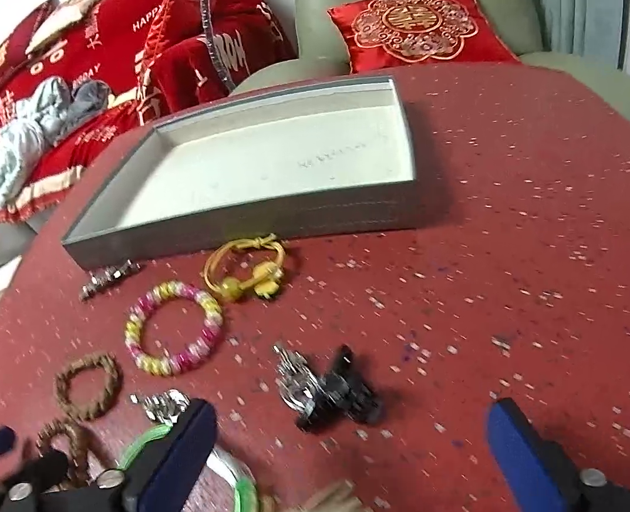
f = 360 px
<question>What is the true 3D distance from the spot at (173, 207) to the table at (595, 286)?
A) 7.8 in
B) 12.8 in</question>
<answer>B)</answer>
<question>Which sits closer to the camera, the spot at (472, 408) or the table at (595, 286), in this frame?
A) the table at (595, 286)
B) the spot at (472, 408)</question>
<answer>B)</answer>
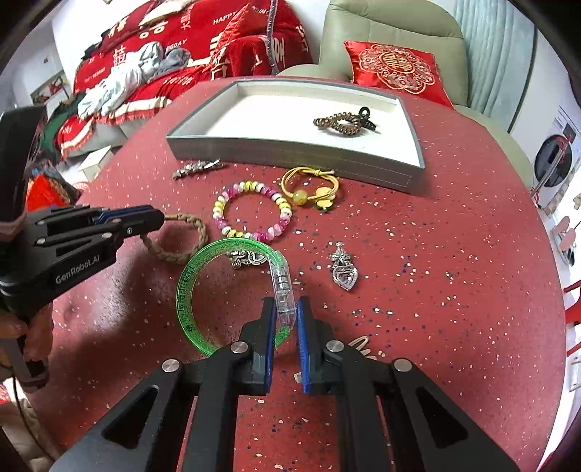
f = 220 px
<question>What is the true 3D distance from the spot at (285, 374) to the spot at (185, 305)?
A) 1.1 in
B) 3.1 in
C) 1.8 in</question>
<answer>B)</answer>
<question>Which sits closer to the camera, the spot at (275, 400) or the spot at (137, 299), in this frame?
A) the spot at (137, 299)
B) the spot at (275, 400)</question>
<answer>B)</answer>
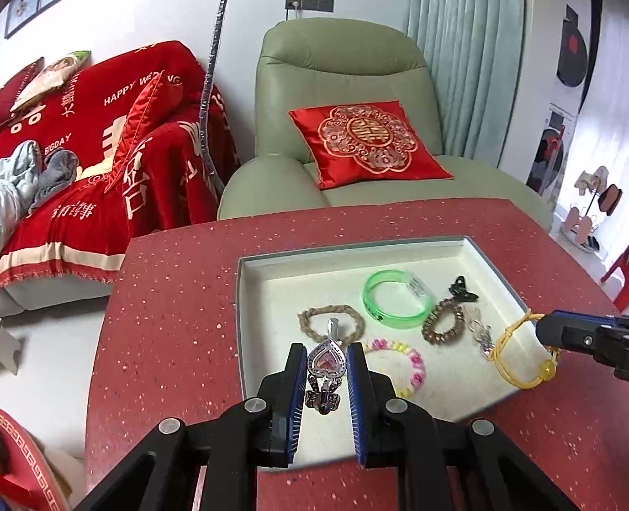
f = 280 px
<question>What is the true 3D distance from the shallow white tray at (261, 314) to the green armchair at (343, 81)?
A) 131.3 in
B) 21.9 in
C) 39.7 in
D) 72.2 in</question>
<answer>C)</answer>
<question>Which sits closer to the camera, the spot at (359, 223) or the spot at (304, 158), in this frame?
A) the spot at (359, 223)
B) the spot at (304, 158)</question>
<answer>A)</answer>
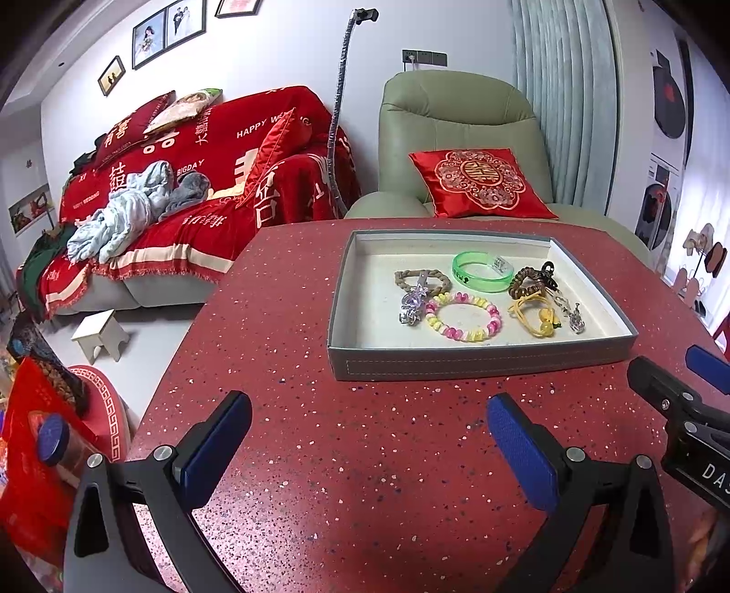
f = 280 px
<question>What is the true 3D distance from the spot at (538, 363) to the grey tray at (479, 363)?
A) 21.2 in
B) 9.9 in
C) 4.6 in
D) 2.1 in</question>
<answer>D)</answer>
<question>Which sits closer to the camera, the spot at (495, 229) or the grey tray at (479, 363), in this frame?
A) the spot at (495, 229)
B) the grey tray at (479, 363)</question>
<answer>B)</answer>
